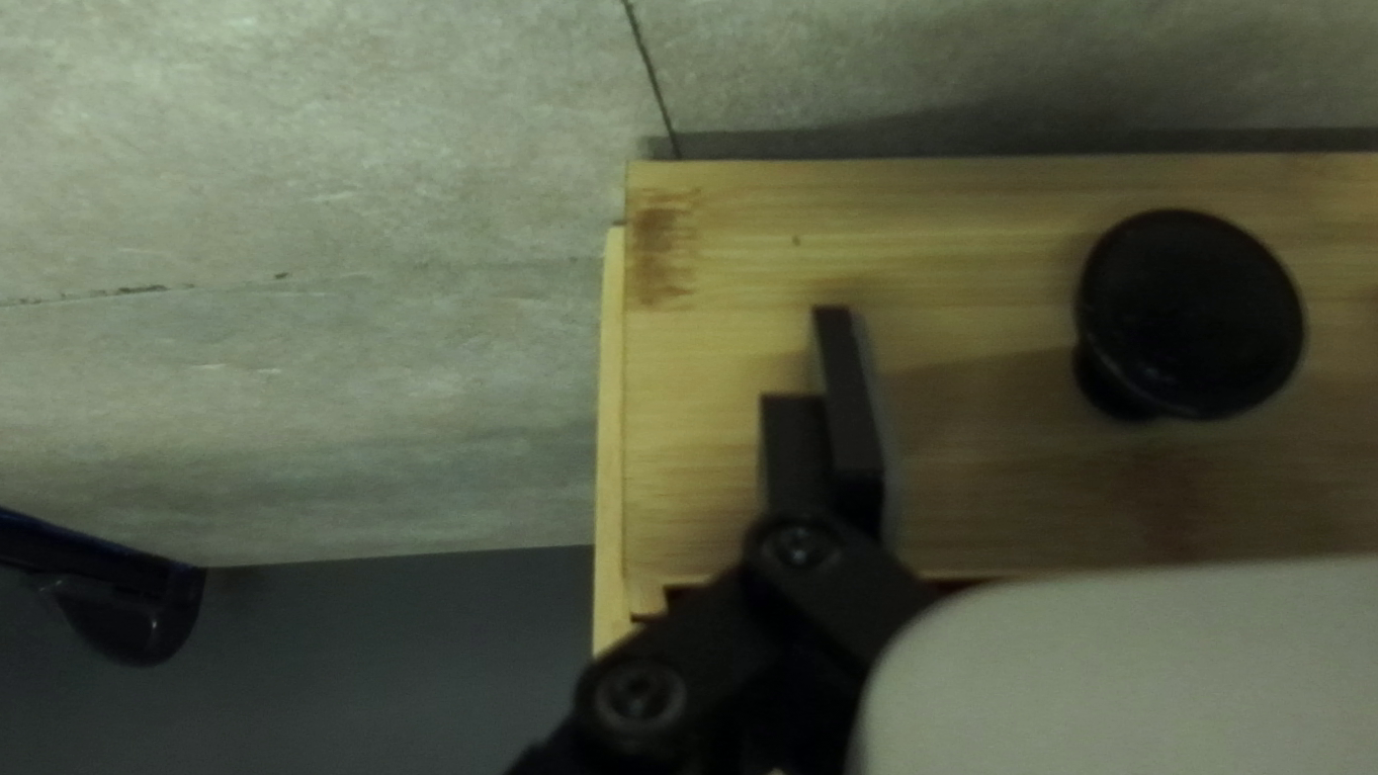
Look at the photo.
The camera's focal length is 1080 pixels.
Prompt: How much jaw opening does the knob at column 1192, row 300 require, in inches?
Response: roughly 1.3 inches

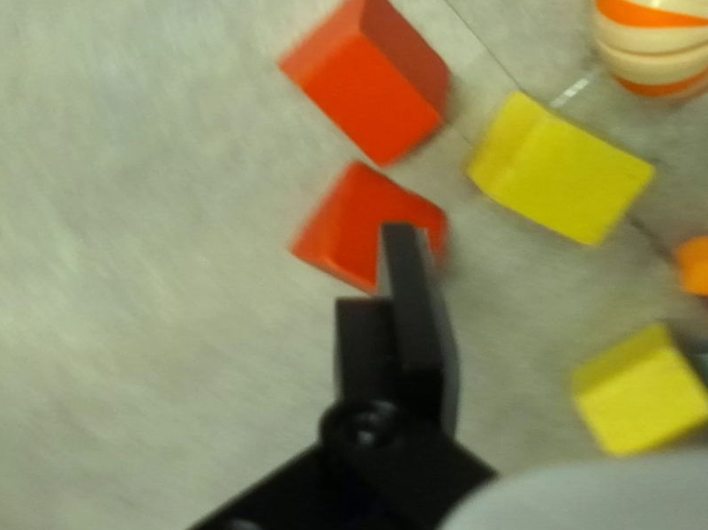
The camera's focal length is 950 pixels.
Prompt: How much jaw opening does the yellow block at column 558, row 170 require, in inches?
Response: roughly 1.3 inches

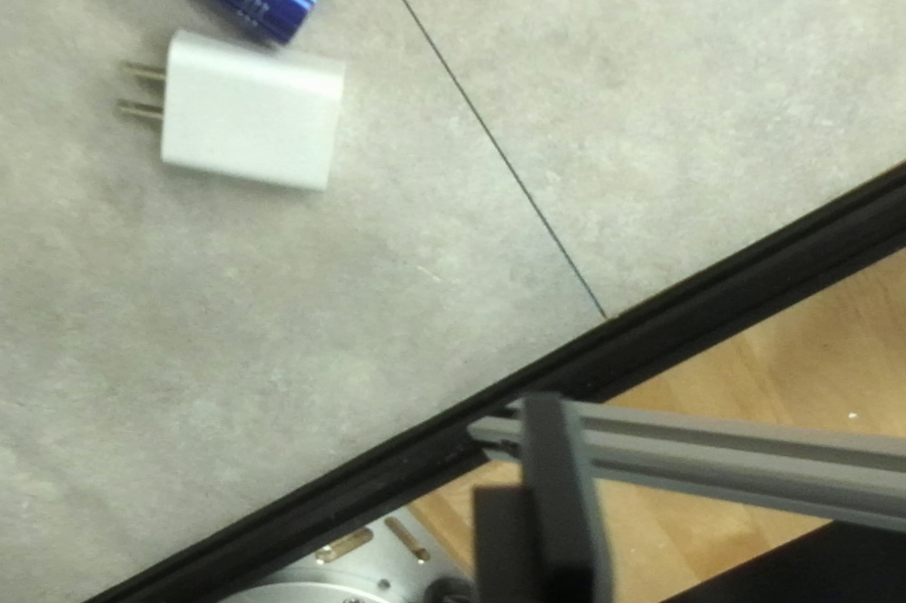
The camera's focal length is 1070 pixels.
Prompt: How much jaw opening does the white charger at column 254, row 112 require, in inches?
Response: roughly 2.1 inches

